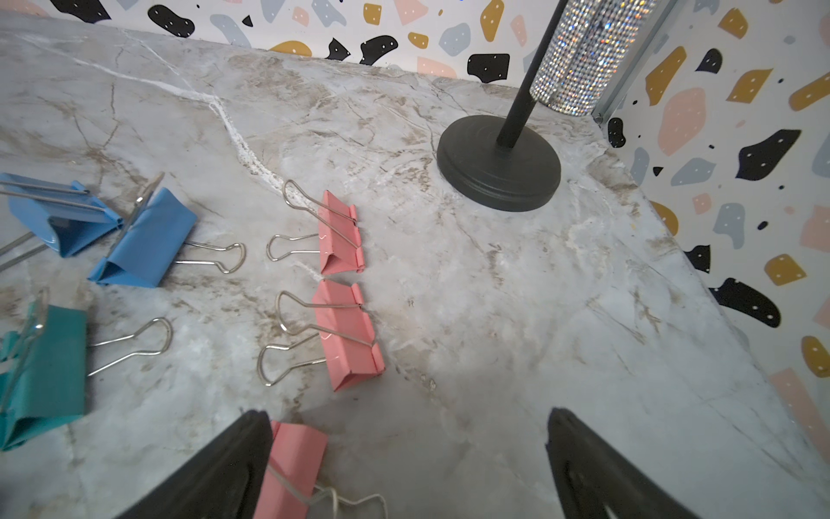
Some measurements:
Compared with the jaws, is the round black stand located at [498, 161] on the left or the right?
(A) left
(B) right
=> B
Report the distance the round black stand located at [498, 161] lies ahead of the fingertips along the gripper's heading.
(A) 9 cm
(B) 38 cm
(C) 4 cm
(D) 19 cm
=> D
